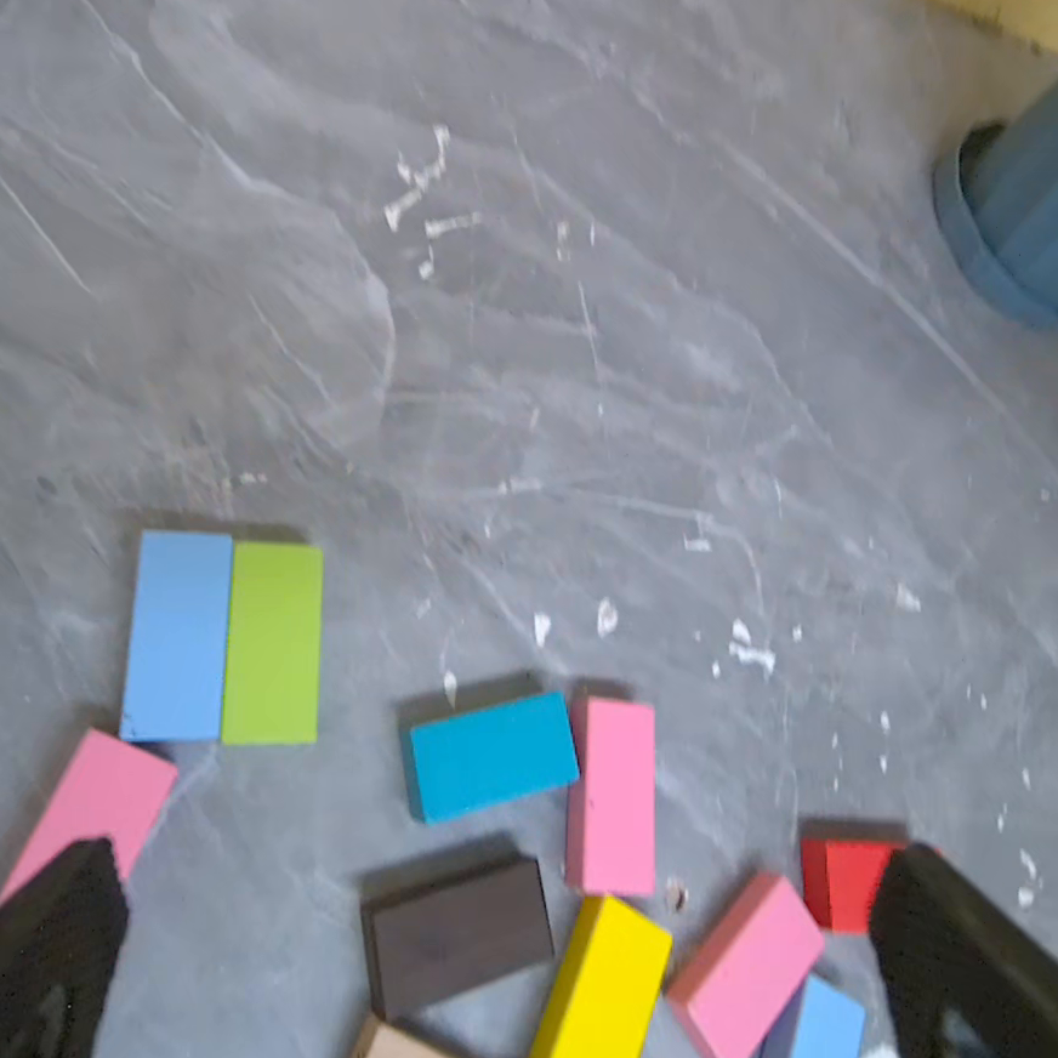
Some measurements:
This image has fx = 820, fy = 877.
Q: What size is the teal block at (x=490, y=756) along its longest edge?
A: I'd guess 6.1cm.
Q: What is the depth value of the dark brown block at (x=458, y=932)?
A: Maybe 26.2cm.
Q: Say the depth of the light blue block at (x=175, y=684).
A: The light blue block at (x=175, y=684) sits about 25.3cm away.
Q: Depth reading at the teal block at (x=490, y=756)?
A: The depth is 28.3cm.
